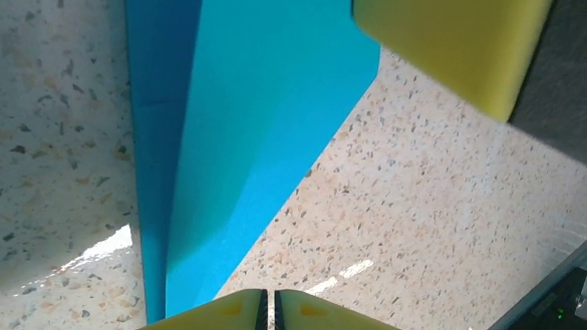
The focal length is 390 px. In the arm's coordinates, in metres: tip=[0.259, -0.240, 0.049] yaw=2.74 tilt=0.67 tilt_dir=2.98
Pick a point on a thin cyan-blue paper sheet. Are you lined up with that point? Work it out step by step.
Thin cyan-blue paper sheet: pixel (253, 61)
Where the gripper would land if lowered straight down: (196, 241)
Error right in the image ≈ 0.022 m
Error up in the image ≈ 0.054 m
Image right, in the arm's axes = (cos(yaw), sin(yaw)) = (cos(2.74), sin(2.74)) = (-0.920, 0.391)
Image up, in the arm's axes = (-sin(yaw), cos(yaw)) = (-0.391, -0.920)
Move = error right × image right + error up × image up = 0.022 × (-0.920, 0.391) + 0.054 × (-0.391, -0.920) = (-0.041, -0.041) m
New position = tip + move = (0.259, -0.240) + (-0.041, -0.041) = (0.218, -0.281) m
Length of the move = √((-0.041)² + (-0.041)²) = 0.058 m
Lined up (within 0.02 m)? 0.058 ≥ 0.02, so no
